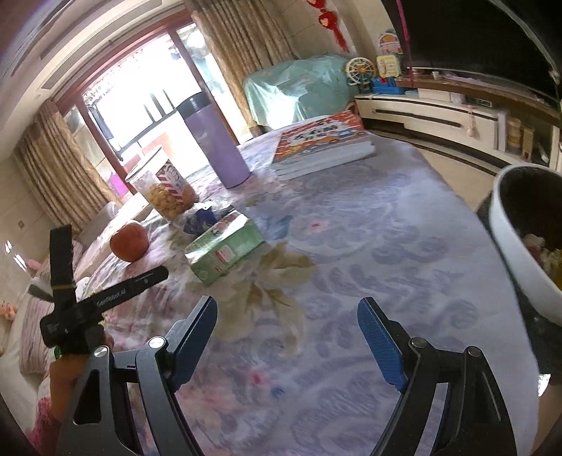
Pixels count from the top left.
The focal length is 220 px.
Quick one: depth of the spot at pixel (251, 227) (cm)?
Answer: 22.7 cm.
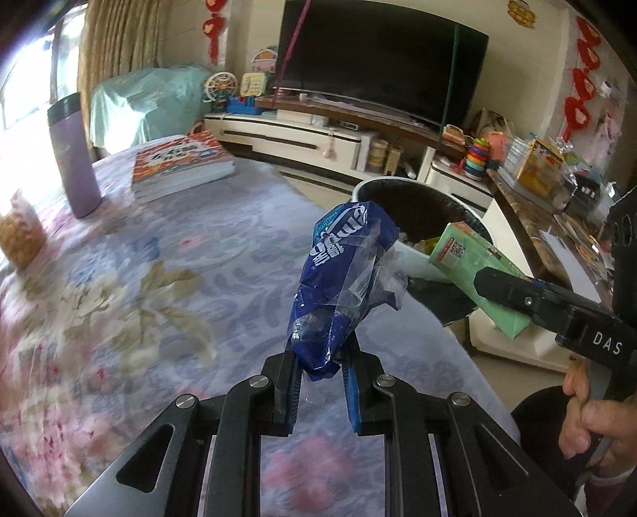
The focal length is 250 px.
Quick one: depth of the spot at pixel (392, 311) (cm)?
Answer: 19.8 cm.
